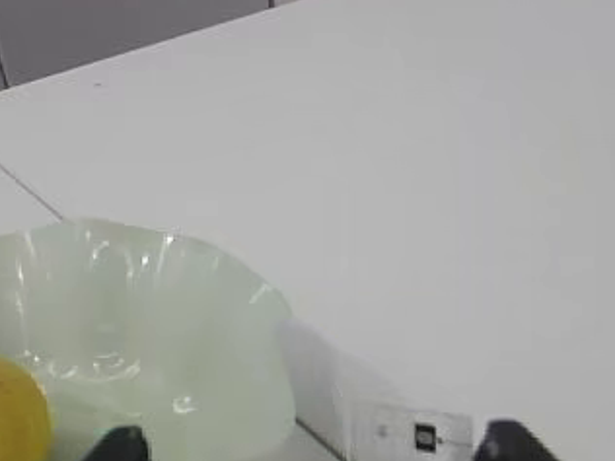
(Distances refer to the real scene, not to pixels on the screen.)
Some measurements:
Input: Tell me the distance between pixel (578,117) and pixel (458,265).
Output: 19.7 cm.
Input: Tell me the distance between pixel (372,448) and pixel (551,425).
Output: 21.4 cm.
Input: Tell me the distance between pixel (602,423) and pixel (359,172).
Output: 25.7 cm.
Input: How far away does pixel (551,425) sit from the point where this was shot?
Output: 38.0 cm.
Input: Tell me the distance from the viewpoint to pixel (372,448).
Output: 18.6 cm.
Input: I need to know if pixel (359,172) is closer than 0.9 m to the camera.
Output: Yes.
